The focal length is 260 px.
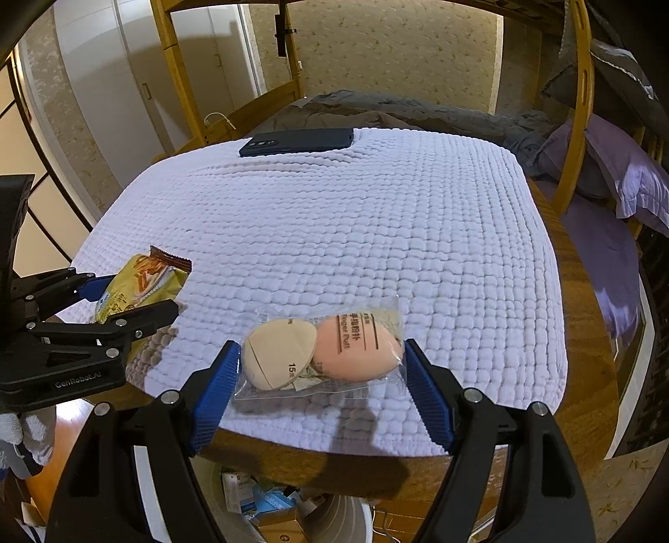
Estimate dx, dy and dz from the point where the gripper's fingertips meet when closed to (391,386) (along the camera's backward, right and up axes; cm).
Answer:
(-1.2, 4.1, -2.7)

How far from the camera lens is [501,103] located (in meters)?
1.268

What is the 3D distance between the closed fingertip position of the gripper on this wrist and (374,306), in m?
0.060

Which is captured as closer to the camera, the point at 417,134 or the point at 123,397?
the point at 123,397

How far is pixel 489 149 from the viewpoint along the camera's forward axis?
0.976ft

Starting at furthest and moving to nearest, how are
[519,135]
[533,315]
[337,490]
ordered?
[519,135]
[533,315]
[337,490]

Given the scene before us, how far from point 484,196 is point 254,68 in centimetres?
254.4

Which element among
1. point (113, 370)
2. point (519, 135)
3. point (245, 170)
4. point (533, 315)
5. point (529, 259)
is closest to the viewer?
point (113, 370)

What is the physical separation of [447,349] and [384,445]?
2.84 inches

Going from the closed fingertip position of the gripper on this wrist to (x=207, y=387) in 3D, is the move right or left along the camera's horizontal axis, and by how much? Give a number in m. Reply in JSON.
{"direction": "left", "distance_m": 0.040}

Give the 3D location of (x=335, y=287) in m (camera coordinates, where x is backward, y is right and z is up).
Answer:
(-0.187, 0.010, -0.004)

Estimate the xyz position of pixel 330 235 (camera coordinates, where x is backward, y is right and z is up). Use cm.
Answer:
(-21.9, 0.8, 4.0)

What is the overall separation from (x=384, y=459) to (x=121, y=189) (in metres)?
1.695

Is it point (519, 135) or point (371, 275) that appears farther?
point (519, 135)

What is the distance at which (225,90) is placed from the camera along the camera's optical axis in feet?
5.193

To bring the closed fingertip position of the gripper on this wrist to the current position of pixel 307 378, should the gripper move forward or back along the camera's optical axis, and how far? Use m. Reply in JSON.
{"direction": "back", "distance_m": 0.028}

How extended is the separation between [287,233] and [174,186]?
243 millimetres

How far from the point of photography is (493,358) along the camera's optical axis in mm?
139

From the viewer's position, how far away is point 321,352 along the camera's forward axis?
0.102m

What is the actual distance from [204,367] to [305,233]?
0.458ft

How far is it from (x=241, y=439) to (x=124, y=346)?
0.090 metres

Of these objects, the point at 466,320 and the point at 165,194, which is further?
the point at 165,194

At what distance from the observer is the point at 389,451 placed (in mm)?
119

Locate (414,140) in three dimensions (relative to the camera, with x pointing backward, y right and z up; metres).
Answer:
(-0.315, 0.134, 0.203)

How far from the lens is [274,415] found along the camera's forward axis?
0.457ft

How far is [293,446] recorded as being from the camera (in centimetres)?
13.0

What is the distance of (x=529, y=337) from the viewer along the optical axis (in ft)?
0.457
